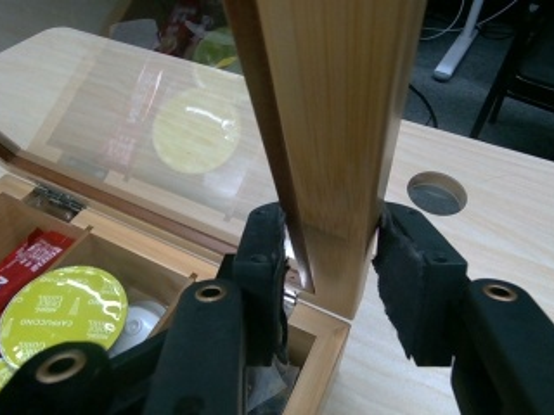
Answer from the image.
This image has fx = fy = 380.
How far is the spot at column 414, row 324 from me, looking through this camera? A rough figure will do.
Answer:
~0.08 meters
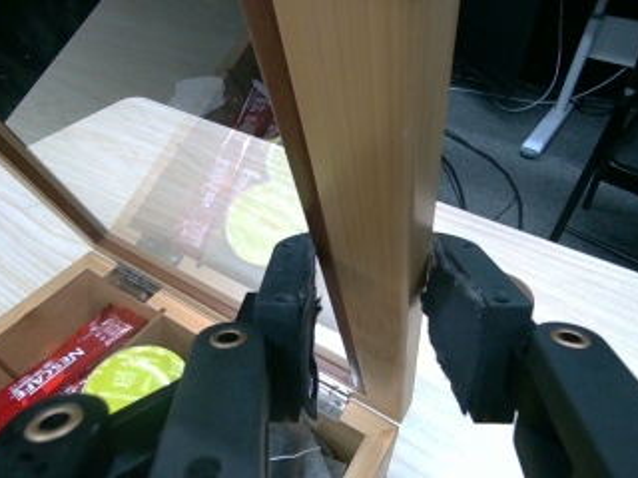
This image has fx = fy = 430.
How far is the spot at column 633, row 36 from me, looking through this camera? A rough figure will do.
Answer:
~1.45 meters
